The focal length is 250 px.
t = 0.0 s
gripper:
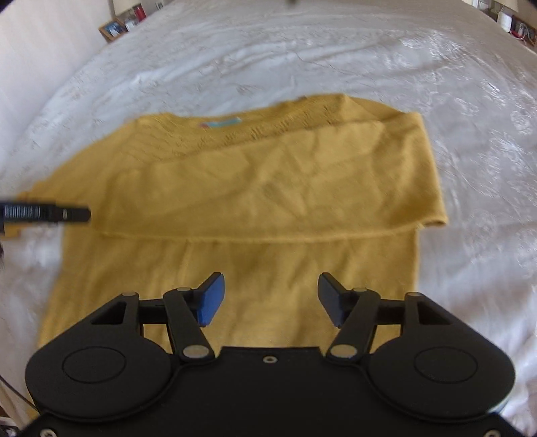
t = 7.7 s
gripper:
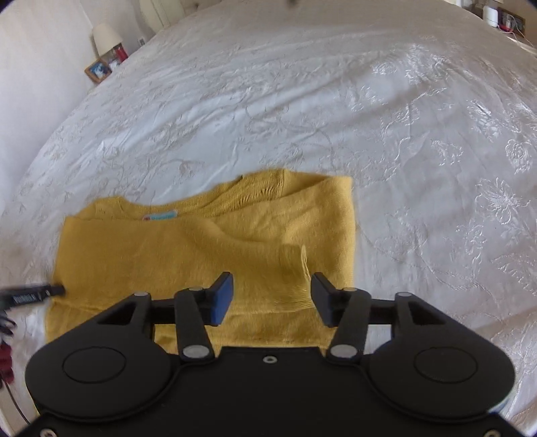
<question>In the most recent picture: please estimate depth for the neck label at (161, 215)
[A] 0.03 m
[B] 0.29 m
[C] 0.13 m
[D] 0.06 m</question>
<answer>B</answer>
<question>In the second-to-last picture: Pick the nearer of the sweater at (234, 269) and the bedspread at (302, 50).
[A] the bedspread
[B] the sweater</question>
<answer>B</answer>
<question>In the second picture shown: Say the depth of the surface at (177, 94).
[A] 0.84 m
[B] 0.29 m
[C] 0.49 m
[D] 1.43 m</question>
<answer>C</answer>
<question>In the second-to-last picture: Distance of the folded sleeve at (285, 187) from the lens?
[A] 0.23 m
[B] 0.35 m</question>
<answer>A</answer>
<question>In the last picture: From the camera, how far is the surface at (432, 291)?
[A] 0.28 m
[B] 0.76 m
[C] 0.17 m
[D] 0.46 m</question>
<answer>C</answer>
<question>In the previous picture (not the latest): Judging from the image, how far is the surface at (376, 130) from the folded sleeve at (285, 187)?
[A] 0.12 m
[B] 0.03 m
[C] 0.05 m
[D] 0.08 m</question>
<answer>A</answer>
